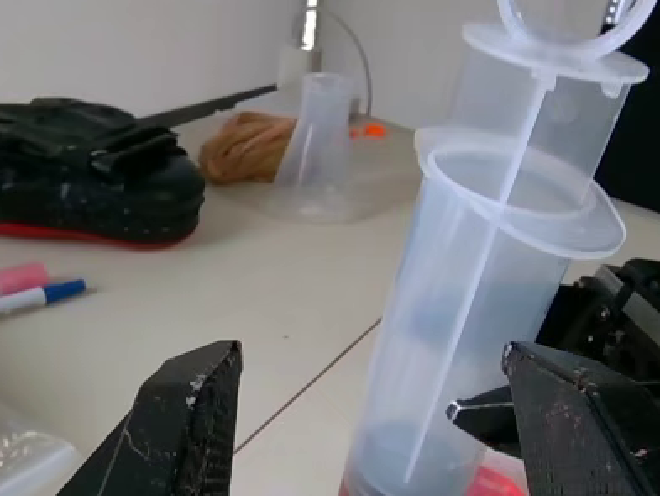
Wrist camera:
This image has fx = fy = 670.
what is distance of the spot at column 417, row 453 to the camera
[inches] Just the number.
7.0
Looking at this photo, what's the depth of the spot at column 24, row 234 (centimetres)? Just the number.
53.6
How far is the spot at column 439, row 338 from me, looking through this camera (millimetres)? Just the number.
161
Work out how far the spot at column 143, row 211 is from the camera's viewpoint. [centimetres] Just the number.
53.5
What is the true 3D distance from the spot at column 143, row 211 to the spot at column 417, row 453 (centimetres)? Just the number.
40.7
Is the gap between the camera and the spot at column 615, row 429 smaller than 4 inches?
yes
